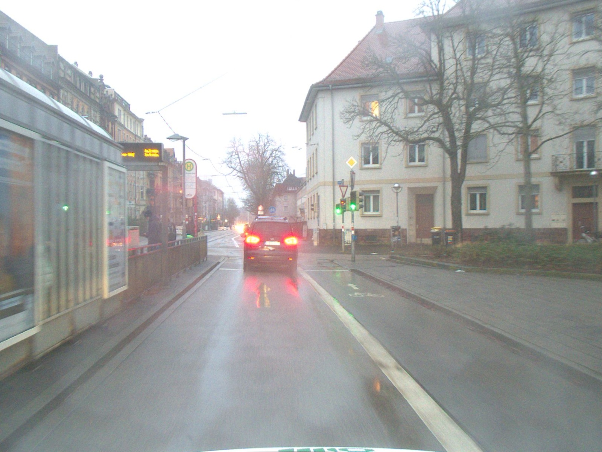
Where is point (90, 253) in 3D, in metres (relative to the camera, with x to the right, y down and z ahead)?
(-2.72, 0.34, 7.82)

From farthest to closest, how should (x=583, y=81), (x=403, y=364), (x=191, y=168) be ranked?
(x=191, y=168) → (x=403, y=364) → (x=583, y=81)

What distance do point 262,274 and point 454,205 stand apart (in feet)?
59.7

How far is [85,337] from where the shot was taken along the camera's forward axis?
761 centimetres

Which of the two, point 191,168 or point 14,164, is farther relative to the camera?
point 191,168

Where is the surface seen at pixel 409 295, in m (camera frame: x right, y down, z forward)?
(2.47, 1.50, 13.79)

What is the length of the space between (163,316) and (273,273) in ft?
32.4

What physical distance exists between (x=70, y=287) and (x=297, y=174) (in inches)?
822

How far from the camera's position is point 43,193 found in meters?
5.94

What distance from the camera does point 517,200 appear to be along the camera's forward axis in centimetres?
3571

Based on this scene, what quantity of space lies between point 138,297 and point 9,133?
5.91 metres

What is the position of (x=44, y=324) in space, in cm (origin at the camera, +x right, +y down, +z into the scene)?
(-254, 94, 601)

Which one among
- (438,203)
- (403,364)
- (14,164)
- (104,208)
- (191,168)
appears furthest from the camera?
(438,203)

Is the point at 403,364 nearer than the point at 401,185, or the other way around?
the point at 403,364

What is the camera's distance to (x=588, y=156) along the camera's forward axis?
5979 mm

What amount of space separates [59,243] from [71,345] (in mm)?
1194

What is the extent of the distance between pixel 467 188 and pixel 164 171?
27.1m

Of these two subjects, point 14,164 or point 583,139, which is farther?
point 583,139

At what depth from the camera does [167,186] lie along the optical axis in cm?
1410

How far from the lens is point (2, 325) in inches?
197

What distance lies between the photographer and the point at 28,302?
18.7 feet

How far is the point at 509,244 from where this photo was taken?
18419 mm

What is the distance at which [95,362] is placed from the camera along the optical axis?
634cm
